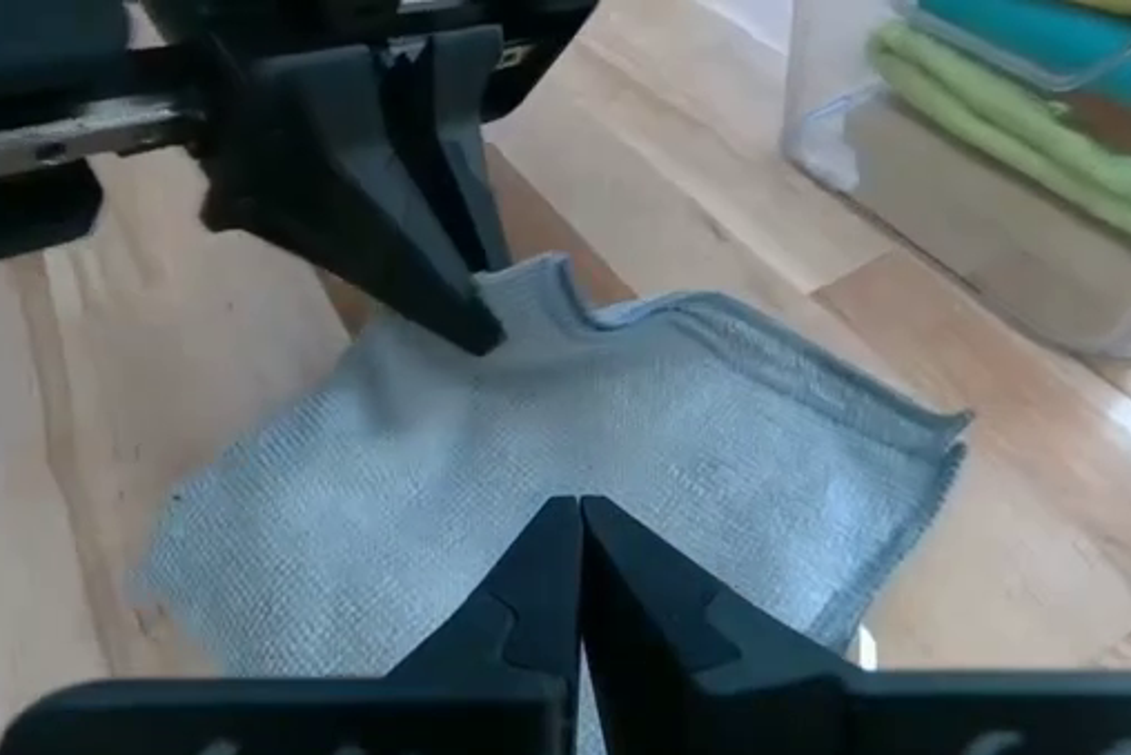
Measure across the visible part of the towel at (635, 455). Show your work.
Physical size ≈ 21.5 cm
Endpoints: (187, 480), (956, 438)
Apparent size = √((956 - 187)² + (480 - 438)²) = 770 px
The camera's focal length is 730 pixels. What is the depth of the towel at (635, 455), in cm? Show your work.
Depth = focal length × physical size / apparent size = 730 × 21.5 / 770 = 20.4 cm
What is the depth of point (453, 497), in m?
0.198
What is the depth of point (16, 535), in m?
0.206
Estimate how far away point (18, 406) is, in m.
0.235
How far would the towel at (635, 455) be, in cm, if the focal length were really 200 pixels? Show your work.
Depth = focal length × physical size / apparent size = 200 × 21.5 / 770 = 5.6 cm
